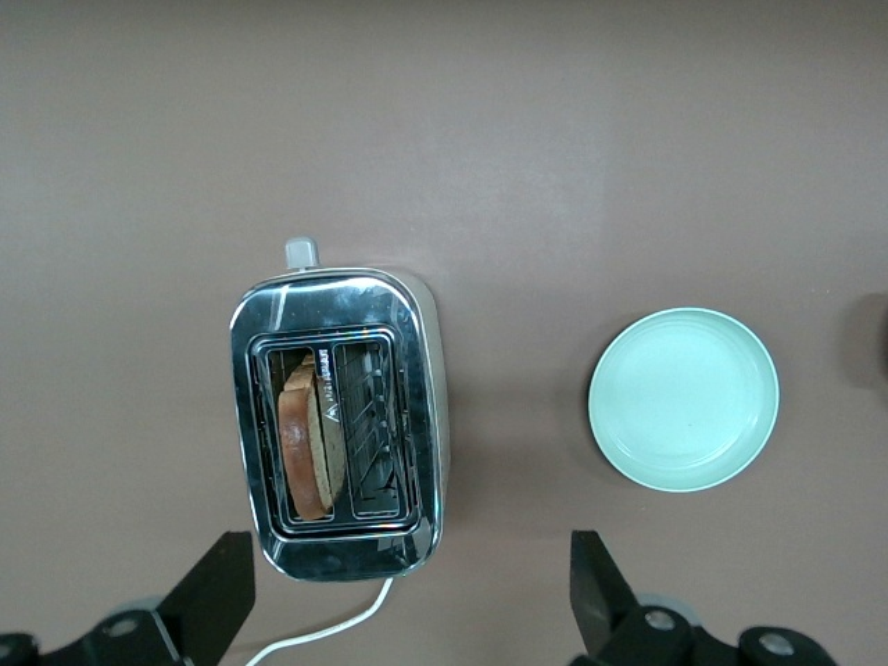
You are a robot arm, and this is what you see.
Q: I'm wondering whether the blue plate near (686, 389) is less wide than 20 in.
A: yep
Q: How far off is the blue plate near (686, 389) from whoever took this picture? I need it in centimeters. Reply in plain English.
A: In camera coordinates, the blue plate near (686, 389) has a depth of 57.7 cm.
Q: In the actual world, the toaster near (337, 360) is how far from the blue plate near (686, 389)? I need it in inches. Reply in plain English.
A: Measured in 3D, the distance from the toaster near (337, 360) to the blue plate near (686, 389) is 15.0 in.
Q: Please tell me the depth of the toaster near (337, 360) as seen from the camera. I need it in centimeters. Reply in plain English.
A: Seen from the camera, the toaster near (337, 360) lies at a depth of 41.2 cm.
